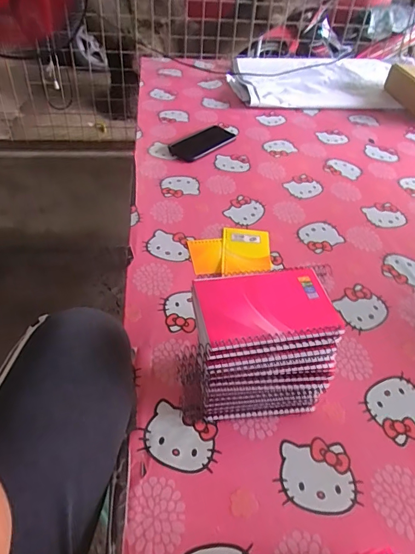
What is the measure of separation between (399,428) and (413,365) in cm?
10.1

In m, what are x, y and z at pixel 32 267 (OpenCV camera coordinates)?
(-0.814, -0.045, 1.838)

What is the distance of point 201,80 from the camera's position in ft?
3.903

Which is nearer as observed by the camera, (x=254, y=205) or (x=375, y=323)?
(x=375, y=323)

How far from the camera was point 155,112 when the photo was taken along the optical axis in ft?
3.373

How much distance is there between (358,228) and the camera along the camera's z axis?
74.6 cm

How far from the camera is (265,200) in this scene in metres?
0.783

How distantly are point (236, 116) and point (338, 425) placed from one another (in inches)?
32.15

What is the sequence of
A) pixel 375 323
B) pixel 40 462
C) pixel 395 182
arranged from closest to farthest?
pixel 40 462, pixel 375 323, pixel 395 182

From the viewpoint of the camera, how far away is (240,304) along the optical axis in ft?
1.301

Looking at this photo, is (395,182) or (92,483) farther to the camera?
(395,182)

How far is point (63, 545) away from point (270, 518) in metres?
0.197

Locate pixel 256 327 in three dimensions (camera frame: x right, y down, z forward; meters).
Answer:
(0.046, 0.047, 0.378)

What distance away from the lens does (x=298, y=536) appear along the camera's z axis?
0.406m

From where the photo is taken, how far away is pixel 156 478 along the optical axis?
1.406 ft

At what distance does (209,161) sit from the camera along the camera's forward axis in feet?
2.833

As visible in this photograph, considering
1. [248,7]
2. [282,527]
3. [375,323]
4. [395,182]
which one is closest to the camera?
[282,527]

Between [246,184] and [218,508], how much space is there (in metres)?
0.583

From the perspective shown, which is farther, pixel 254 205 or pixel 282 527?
pixel 254 205

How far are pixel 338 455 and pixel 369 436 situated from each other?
0.049 m

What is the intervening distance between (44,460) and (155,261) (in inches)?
13.75

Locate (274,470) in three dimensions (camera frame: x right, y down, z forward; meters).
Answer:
(0.072, 0.209, 0.447)

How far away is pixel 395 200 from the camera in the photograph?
32.29 inches
